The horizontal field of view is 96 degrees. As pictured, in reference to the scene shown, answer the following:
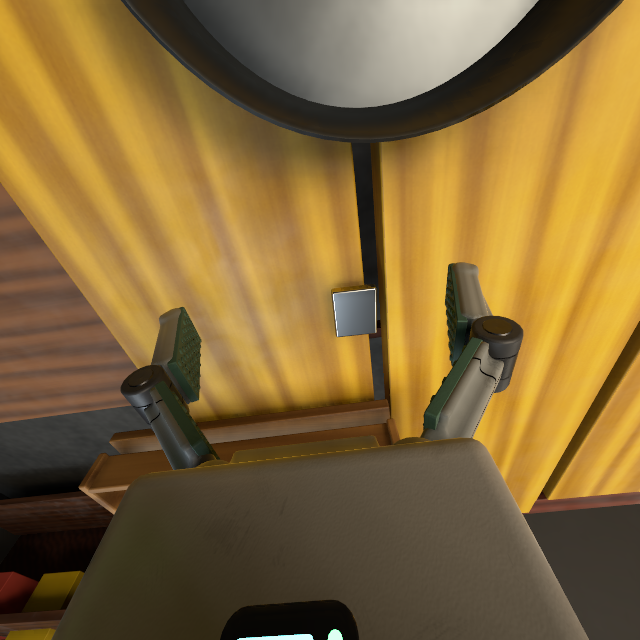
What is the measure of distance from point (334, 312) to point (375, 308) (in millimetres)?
33

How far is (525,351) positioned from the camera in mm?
270

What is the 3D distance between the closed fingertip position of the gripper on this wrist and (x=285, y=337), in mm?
103

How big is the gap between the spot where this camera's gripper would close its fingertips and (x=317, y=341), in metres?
0.104

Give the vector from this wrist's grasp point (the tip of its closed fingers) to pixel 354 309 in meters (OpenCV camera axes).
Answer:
(0.030, 0.000, 0.072)

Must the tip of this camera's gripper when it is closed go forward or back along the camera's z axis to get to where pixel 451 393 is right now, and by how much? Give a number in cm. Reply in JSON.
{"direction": "back", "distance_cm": 7.5}

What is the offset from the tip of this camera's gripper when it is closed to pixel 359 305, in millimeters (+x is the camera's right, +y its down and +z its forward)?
(34, -3, 69)

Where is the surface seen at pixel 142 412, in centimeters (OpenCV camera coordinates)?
(-6.8, 3.5, 11.0)

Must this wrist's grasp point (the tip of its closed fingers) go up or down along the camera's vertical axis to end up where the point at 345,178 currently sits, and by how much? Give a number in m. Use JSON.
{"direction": "up", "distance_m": 0.081}

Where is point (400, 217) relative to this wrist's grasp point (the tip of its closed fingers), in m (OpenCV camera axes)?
(0.057, -0.061, 0.039)

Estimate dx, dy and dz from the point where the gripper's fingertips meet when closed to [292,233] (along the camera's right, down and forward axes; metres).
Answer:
(-0.017, -0.052, 0.044)

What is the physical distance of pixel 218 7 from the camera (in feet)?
0.443

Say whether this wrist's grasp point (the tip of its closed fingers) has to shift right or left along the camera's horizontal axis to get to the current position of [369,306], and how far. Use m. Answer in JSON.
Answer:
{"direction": "right", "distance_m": 0.042}

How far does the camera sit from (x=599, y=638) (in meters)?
1.206

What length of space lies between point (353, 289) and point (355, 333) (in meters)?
0.042

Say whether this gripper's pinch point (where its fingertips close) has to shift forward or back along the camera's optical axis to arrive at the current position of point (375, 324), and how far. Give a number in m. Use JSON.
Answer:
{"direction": "forward", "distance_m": 0.081}

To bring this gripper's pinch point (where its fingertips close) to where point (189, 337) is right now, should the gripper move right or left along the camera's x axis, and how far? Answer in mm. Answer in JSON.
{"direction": "left", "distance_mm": 64}

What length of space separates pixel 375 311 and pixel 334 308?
33mm

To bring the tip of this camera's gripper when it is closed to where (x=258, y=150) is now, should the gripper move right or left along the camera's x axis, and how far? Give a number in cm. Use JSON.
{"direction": "left", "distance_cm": 3.4}

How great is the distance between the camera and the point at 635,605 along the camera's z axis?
126.2 centimetres
